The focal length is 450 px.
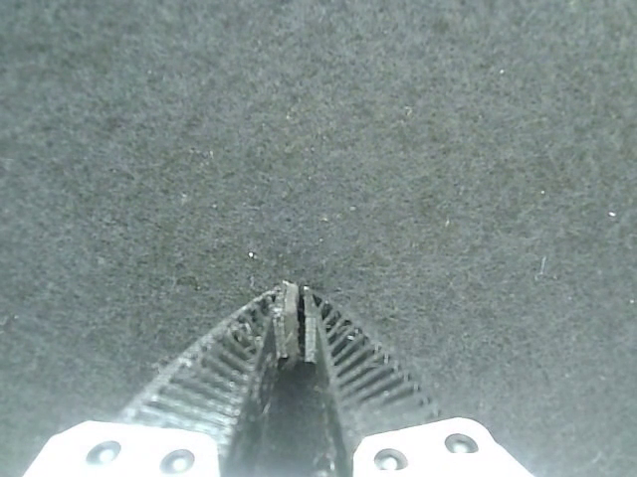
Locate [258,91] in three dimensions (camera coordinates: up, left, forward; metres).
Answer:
(0.044, 0.018, 0.141)

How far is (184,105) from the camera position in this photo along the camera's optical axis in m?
0.14

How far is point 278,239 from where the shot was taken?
14.3 cm

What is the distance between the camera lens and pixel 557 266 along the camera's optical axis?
0.14 metres

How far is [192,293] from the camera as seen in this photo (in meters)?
0.14

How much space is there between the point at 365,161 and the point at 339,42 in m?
0.04

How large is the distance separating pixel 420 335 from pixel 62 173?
0.12 meters

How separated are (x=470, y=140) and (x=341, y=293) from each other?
2.50 inches

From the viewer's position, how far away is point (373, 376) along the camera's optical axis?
0.315 ft

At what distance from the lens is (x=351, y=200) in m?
0.14

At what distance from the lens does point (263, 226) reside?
0.467 feet

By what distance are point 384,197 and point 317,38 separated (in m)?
0.05

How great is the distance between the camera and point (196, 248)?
0.14 m

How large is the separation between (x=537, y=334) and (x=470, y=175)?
0.171 feet

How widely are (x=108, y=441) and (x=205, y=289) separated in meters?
0.07

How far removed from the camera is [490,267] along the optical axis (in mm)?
140

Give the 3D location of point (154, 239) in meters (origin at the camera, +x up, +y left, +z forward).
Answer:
(-0.002, 0.051, 0.145)

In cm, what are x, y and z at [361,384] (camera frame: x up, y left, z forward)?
(-3.1, -1.0, 9.4)
